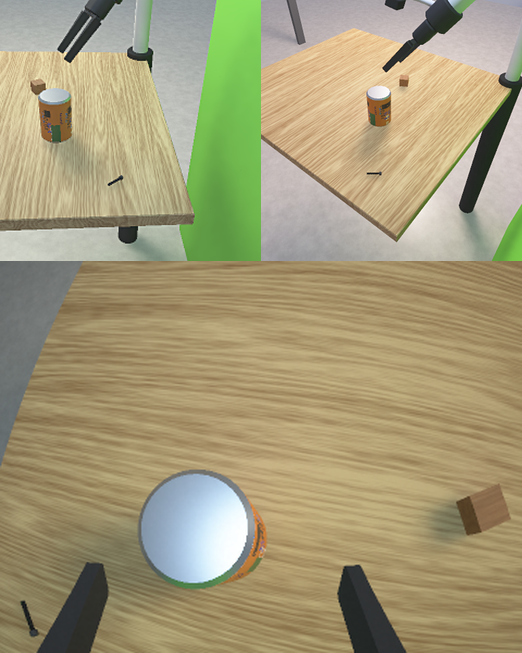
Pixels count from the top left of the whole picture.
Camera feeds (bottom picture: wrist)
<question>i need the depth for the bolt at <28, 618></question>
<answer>about 0.316 meters</answer>
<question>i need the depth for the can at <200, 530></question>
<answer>about 0.223 meters</answer>
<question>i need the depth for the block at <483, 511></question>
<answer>about 0.286 meters</answer>
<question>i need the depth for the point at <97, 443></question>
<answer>about 0.366 meters</answer>
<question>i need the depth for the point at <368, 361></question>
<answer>about 0.364 meters</answer>
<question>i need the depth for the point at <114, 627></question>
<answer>about 0.315 meters</answer>
